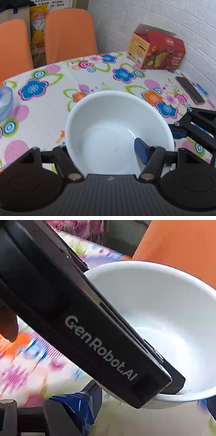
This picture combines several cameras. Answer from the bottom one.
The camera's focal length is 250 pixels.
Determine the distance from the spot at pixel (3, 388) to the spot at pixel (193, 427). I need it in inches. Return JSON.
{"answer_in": 8.0}
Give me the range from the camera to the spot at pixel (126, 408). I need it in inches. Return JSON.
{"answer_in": 9.7}
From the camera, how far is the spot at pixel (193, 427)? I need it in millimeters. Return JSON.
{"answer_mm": 230}
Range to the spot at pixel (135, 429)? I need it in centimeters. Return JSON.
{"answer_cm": 22.8}
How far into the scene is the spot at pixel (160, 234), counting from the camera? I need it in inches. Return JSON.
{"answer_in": 33.9}
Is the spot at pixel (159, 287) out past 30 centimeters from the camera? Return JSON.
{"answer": false}
